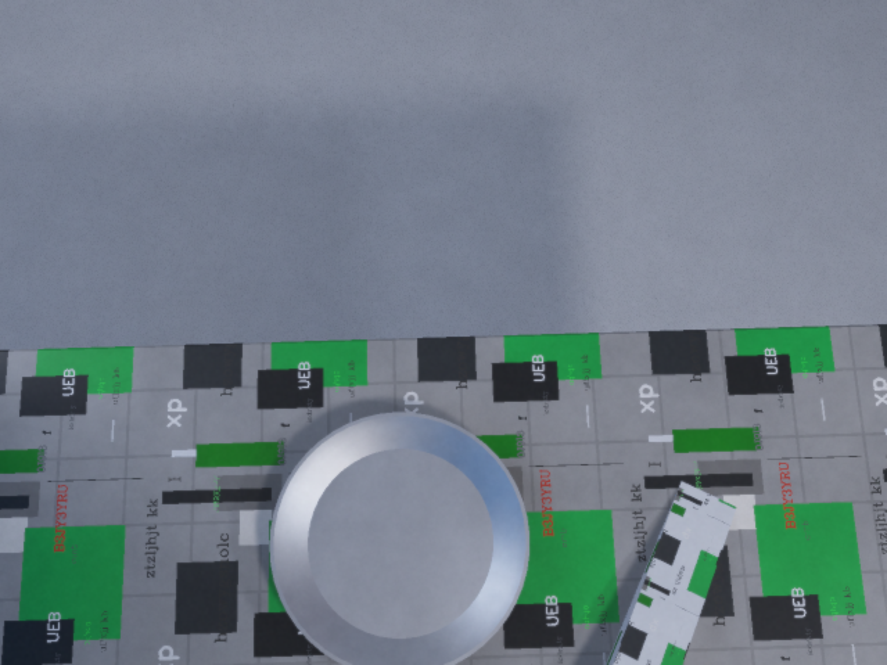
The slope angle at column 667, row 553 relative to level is 11°.
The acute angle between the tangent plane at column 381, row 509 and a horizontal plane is 0°.
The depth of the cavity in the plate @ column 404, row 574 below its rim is 0.6in.
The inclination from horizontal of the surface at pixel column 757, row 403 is 0°.
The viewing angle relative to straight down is 14°.
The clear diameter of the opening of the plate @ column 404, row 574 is 7.0in.
